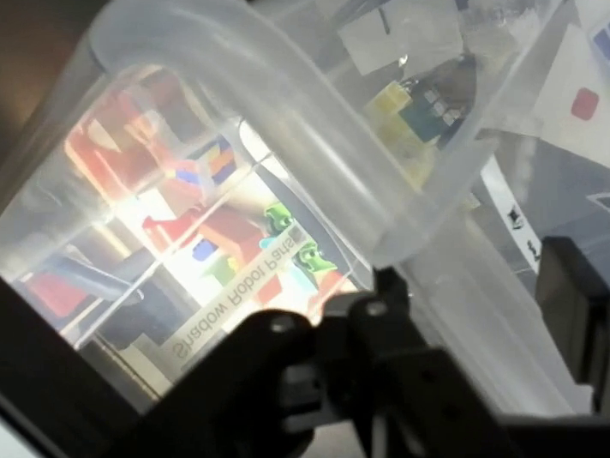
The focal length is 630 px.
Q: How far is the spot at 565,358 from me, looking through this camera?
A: It's about 14.6cm away.
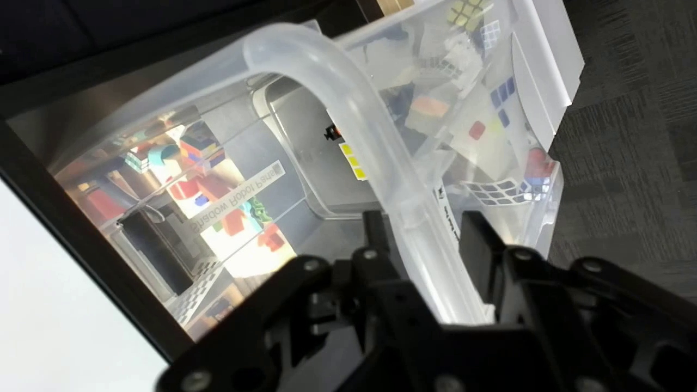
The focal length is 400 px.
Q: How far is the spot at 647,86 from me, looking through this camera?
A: It's about 116.3cm away.
